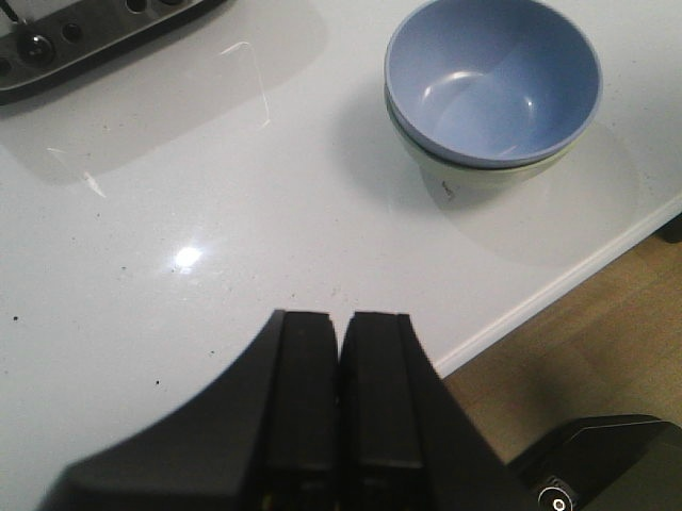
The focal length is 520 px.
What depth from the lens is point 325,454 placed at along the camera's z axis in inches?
2.91

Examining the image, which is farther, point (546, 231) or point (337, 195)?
point (337, 195)

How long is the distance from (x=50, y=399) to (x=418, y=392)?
1.057 feet

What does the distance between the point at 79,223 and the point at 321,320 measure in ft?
1.108

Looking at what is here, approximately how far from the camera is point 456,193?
371 mm

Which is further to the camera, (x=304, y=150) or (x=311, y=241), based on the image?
(x=304, y=150)

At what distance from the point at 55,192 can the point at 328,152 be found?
0.211 meters

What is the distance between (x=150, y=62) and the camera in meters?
0.458

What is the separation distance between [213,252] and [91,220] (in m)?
0.100

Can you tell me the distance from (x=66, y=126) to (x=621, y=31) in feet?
1.503

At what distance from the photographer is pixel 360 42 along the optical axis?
1.465ft

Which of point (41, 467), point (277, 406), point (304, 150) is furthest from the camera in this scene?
point (304, 150)

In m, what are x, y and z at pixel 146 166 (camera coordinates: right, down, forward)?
(-0.151, -0.051, 0.407)

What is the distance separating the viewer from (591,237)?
13.67 inches

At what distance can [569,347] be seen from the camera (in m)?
1.027

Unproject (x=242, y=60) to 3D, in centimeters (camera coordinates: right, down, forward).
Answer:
(-8.5, -14.7, 45.0)

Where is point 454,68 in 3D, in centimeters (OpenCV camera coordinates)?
(8.3, -12.0, 38.5)

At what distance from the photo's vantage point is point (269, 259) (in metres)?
0.362

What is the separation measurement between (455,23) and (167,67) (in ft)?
0.804

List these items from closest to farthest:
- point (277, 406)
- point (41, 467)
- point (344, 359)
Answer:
point (277, 406)
point (344, 359)
point (41, 467)

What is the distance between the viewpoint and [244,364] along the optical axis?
9.1cm

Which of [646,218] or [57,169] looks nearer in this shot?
[646,218]

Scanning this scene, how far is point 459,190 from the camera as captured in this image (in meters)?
0.372
